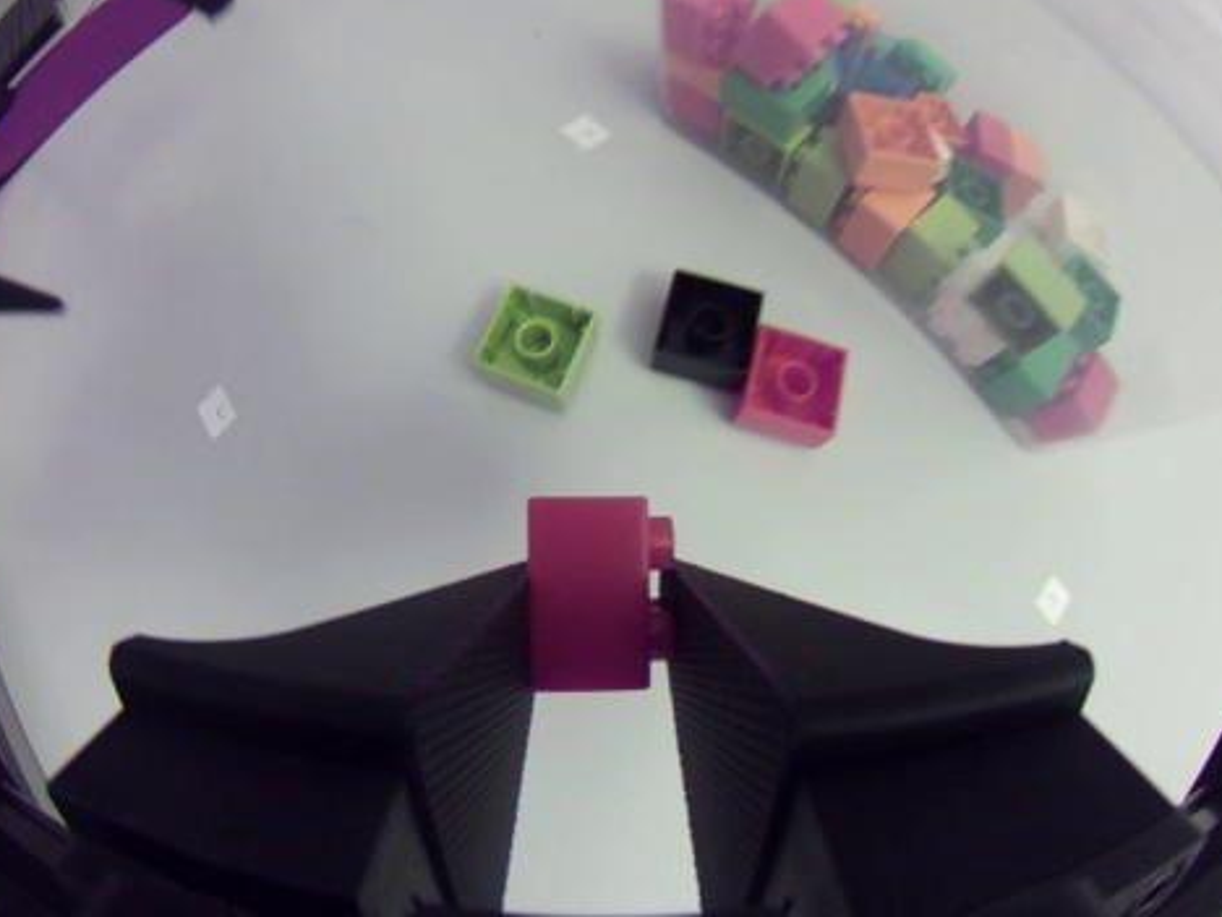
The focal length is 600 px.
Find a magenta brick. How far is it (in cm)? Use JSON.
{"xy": [795, 382], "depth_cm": 19.3}
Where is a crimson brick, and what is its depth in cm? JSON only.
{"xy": [588, 583], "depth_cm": 9.0}
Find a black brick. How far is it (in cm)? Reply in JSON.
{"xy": [708, 322], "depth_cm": 20.0}
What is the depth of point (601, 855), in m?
0.16
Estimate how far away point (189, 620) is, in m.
0.18
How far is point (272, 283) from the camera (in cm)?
22.1
